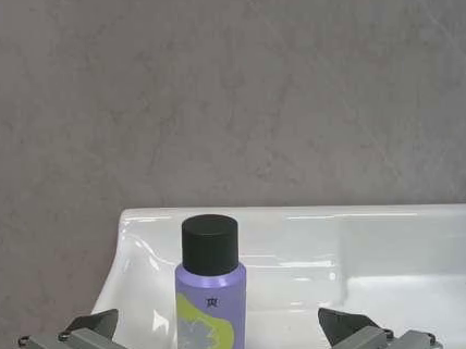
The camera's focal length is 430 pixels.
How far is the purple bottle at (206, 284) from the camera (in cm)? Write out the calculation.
Real size ≈ 4.2 cm
Opposite edges: (175, 284), (245, 284)
Size in pixels = 245 − 175 = 70 px
Distance from the camera = focal length × real size / size in pixels = 430 × 4.2 / 70 = 25.8 cm
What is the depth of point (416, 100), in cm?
40.1
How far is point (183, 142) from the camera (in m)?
0.421
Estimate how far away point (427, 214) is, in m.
0.420
